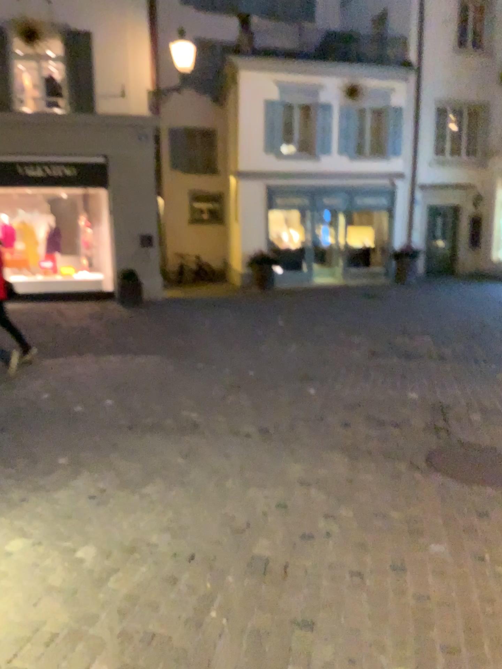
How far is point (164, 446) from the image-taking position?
14.7ft

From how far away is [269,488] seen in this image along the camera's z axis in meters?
3.72

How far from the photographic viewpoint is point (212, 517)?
3.33 m

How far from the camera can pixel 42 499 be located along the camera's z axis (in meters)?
3.65

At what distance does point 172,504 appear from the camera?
3500 millimetres

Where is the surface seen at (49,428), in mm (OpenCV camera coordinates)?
(-1768, 896, 4961)

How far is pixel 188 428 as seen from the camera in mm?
4902

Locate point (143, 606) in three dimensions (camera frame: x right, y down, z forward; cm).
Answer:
(-48, 126, 253)

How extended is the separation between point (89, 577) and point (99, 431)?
2.16m

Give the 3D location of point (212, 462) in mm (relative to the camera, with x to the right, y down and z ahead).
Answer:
(-282, 1002, 4156)

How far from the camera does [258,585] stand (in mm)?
2676

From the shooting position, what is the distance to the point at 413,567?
9.37ft

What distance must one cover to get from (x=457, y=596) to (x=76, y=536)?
204 cm

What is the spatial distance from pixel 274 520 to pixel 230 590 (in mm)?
709

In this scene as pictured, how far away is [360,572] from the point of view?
2.79 m
